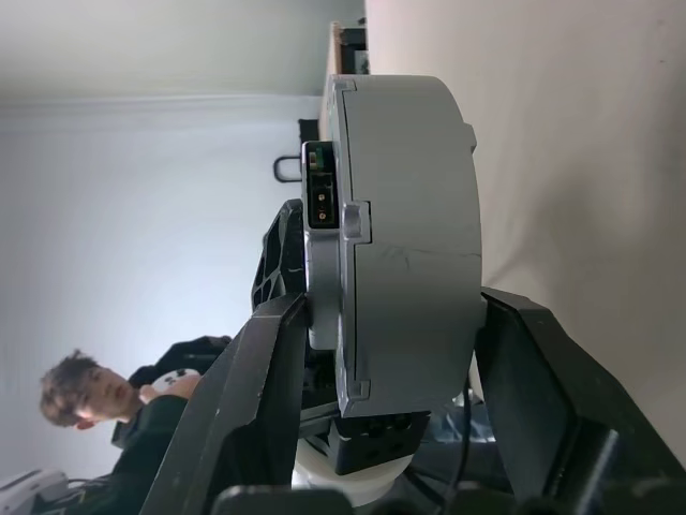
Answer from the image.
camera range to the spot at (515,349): 0.077m
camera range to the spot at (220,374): 0.067m
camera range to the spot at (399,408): 0.095m
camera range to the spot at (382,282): 0.082m
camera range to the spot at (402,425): 0.150m
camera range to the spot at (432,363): 0.089m
